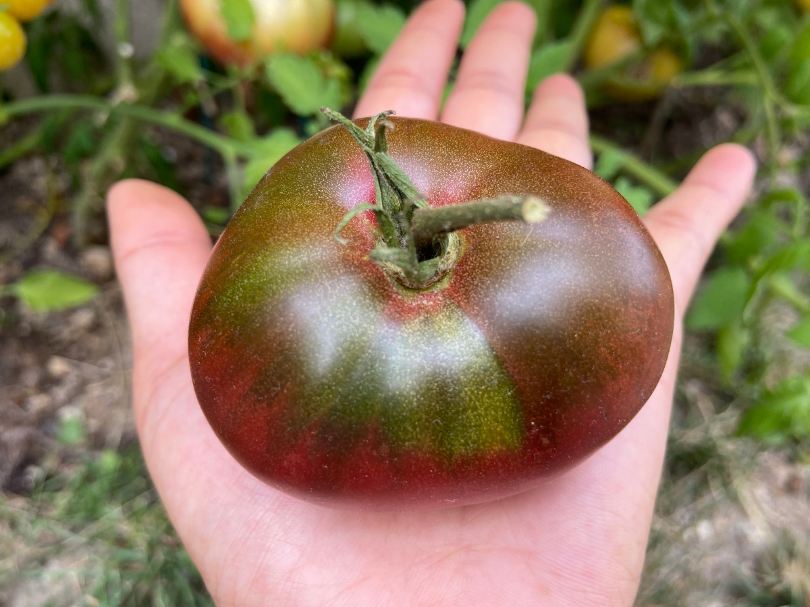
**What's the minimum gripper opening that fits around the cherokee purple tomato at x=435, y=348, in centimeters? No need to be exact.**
10 centimeters

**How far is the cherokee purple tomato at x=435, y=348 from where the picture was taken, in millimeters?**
198 millimeters

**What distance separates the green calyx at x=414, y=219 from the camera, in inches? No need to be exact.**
7 inches

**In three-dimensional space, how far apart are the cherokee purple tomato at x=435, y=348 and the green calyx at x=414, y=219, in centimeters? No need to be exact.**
3 centimeters

